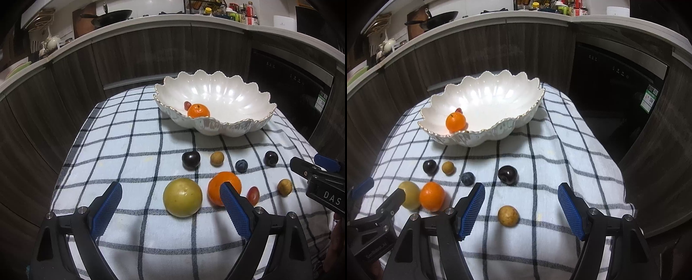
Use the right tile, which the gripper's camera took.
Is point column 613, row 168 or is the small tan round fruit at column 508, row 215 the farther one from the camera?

Point column 613, row 168.

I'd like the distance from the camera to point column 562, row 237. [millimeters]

Roughly 131 millimeters.

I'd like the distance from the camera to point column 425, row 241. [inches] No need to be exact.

Roughly 2 inches.

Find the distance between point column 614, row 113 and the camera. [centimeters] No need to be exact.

Roughly 44 centimeters.

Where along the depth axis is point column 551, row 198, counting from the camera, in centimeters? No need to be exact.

Roughly 17 centimeters.

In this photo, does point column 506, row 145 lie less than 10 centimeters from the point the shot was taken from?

No.

